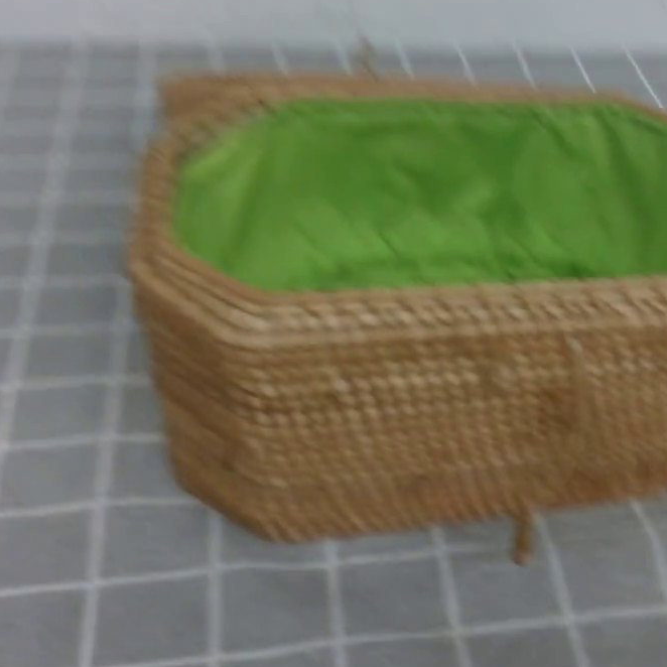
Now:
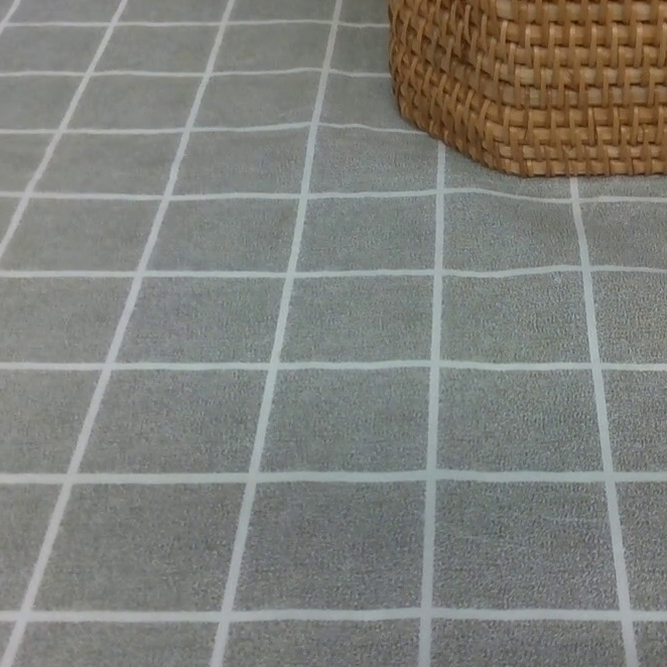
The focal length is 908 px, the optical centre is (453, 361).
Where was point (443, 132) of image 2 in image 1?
[217, 505]
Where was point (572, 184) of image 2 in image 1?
[328, 546]
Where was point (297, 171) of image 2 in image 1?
[86, 557]
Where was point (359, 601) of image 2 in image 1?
out of view
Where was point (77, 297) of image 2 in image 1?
out of view
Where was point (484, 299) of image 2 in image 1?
out of view
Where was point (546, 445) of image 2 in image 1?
out of view
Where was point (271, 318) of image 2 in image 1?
out of view
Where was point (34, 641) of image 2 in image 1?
out of view
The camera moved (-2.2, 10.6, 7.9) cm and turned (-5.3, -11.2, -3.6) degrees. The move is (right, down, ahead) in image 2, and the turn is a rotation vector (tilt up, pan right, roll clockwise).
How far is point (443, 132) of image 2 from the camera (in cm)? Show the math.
Match in image 1: (217, 505)
Lens distortion: small
Corrected for the turn = (217, 505) rotated by (5.3, 11.2, 3.6) degrees = (395, 408)
Parallax in y = 408 − 132 = 276 px
Pixels from centre = 408 − 361 = 47 px
Depth = (focal length × move down − pixels from centre × move ahead) / parallax = (908 × 10.6 − 47 × 7.9) / 276 = (9624.8 − 371.3) / 276 = 9253.5 / 276 = 33.5 cm
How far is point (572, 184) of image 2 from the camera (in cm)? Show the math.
Match in image 1: (328, 546)
Lens distortion: small
Corrected for the turn = (328, 546) rotated by (5.3, 11.2, 3.6) degrees = (498, 456)
Parallax in y = 456 − 184 = 272 px
Pixels from centre = 456 − 361 = 95 px
Depth = (focal length × move down − pixels from centre × move ahead) / parallax = (908 × 10.6 − 95 × 7.9) / 272 = (9624.8 − 750.5) / 272 = 8874.3 / 272 = 32.6 cm
